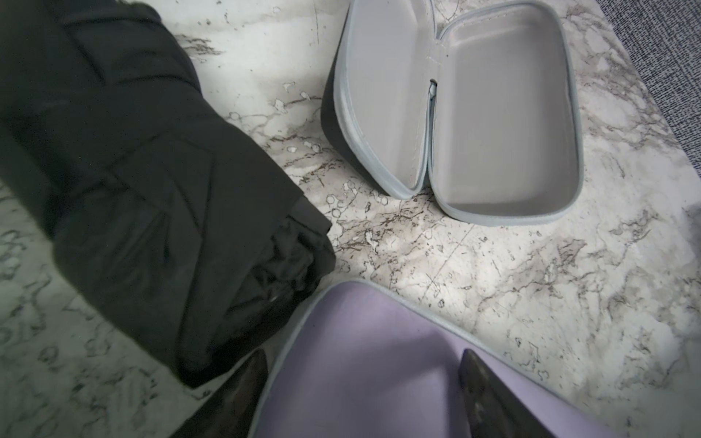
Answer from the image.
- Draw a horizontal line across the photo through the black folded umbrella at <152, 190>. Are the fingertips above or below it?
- below
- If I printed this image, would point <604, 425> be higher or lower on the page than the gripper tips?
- lower
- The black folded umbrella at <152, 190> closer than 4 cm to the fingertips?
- no
